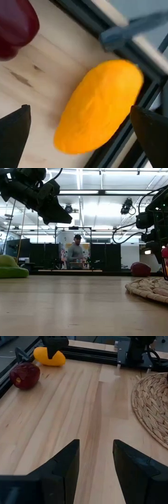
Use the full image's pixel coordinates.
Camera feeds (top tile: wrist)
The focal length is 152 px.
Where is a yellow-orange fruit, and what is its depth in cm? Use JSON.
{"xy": [100, 109], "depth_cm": 14.2}
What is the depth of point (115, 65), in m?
0.147
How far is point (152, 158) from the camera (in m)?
0.084
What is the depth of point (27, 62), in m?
0.160
